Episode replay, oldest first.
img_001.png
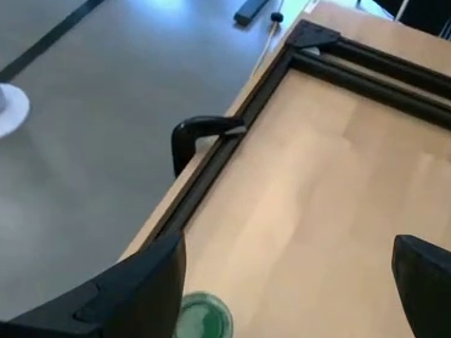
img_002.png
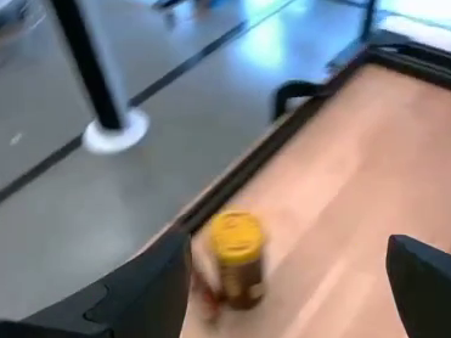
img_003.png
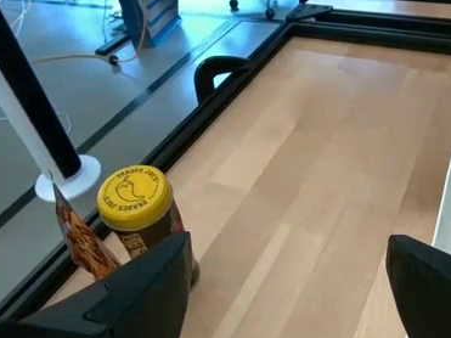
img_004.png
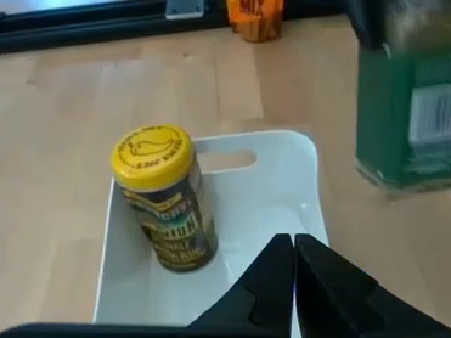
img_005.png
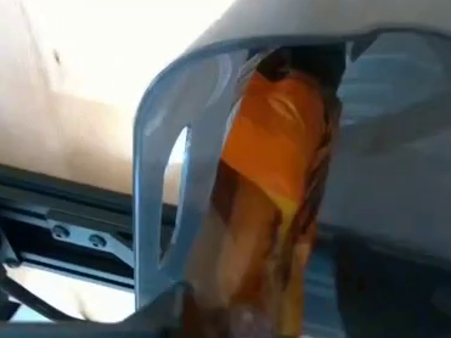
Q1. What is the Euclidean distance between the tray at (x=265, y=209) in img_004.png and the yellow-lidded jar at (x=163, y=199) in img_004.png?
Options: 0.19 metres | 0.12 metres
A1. 0.12 metres

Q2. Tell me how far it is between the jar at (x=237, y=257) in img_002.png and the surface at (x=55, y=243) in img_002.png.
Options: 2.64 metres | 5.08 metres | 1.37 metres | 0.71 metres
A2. 1.37 metres

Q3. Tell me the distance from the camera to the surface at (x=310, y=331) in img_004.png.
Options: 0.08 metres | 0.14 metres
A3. 0.08 metres

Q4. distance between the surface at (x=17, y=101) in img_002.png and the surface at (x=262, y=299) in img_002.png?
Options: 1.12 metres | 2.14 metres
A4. 2.14 metres

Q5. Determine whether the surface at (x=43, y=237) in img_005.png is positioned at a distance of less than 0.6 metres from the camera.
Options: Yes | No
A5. Yes

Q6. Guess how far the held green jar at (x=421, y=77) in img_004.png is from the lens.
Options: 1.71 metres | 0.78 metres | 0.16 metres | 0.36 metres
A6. 0.16 metres

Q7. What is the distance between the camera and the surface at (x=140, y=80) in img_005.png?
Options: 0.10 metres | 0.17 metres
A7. 0.17 metres

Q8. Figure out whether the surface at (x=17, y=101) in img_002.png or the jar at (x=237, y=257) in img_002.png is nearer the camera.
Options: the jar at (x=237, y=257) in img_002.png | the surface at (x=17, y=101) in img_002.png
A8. the jar at (x=237, y=257) in img_002.png

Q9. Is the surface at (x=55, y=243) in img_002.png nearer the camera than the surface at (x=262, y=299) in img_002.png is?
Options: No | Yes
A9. No

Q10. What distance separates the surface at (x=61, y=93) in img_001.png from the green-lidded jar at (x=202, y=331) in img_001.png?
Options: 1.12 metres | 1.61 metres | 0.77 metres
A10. 1.61 metres

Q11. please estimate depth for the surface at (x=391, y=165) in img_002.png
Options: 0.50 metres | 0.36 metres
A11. 0.50 metres

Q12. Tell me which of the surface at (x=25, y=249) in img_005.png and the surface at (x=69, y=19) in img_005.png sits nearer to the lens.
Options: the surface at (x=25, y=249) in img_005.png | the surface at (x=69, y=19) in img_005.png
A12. the surface at (x=69, y=19) in img_005.png

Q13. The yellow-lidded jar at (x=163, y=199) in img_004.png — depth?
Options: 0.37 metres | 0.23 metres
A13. 0.23 metres

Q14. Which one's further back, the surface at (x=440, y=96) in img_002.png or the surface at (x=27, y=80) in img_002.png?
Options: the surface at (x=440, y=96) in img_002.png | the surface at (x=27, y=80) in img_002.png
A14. the surface at (x=27, y=80) in img_002.png

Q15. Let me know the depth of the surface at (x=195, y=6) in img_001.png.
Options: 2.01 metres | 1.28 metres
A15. 2.01 metres

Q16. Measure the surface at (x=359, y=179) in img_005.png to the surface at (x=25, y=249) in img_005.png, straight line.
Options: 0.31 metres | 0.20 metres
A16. 0.20 metres

